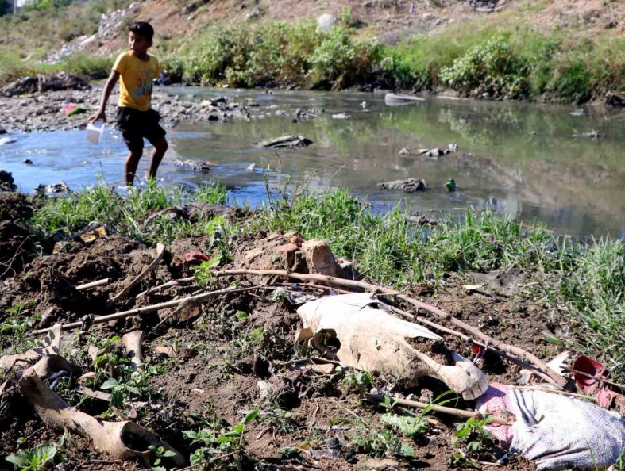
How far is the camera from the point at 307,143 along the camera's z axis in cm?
1014

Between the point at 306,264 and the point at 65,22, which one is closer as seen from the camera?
the point at 306,264

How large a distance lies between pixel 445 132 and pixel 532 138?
1.47m

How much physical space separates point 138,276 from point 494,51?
13441 millimetres

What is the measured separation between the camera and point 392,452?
7.61ft

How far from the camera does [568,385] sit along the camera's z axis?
9.19ft

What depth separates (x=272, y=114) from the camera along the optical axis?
45.9 ft

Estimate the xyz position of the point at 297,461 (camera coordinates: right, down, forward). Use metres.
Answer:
(-0.05, 0.81, 2.34)

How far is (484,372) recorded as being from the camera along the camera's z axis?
3.04 m

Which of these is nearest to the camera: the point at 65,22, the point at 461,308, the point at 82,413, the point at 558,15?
the point at 82,413

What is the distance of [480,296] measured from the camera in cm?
392

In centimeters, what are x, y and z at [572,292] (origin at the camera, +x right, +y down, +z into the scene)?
(154, 34, 386)

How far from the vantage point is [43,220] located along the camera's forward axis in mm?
5148

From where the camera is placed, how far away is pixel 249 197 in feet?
22.8

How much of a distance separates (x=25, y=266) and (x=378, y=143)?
7.08 meters

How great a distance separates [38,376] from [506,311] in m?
2.47

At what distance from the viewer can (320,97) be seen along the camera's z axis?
16907mm

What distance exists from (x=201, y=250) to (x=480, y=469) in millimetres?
2427

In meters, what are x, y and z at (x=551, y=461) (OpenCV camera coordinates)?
(0.85, 0.81, 2.32)

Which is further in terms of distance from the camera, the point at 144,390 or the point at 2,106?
the point at 2,106

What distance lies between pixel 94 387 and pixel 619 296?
9.64 ft

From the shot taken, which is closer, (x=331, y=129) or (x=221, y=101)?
(x=331, y=129)

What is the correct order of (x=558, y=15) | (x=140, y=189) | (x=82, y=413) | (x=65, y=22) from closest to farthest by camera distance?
(x=82, y=413) → (x=140, y=189) → (x=558, y=15) → (x=65, y=22)
